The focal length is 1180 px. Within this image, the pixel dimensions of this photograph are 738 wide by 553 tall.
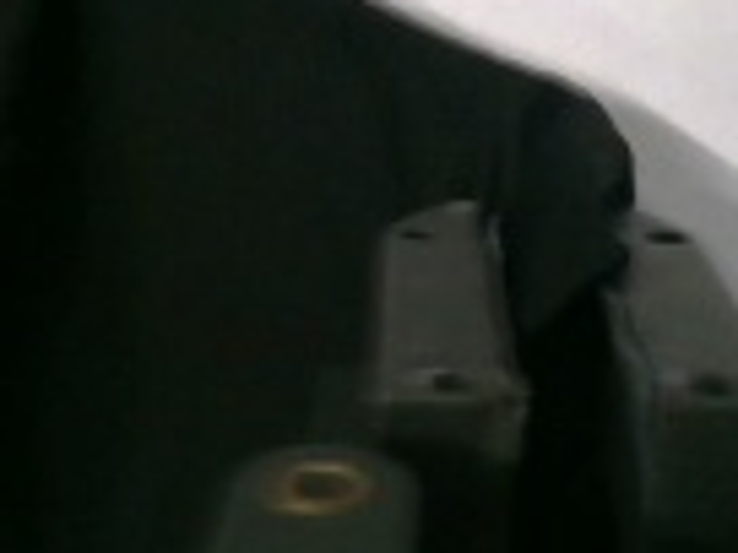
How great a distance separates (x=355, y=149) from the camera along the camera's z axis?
4.40 inches

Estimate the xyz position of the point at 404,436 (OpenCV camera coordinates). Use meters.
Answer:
(0.002, 0.010, 0.075)

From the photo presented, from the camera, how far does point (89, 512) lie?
0.360 feet

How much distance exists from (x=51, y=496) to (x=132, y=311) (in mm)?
19

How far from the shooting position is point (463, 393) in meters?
0.075

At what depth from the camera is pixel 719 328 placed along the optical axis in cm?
8.0

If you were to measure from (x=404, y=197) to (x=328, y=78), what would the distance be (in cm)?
1.9

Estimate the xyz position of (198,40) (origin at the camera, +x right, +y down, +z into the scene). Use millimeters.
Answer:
(-19, -26, 129)

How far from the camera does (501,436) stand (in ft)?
0.245

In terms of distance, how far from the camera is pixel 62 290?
0.124m

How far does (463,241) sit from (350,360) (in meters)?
0.014

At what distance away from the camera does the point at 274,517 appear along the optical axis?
66 millimetres

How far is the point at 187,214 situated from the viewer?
0.394ft

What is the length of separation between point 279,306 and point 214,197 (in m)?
0.017

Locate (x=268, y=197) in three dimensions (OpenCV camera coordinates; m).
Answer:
(-0.010, -0.008, 0.116)

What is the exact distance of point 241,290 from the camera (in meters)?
0.112
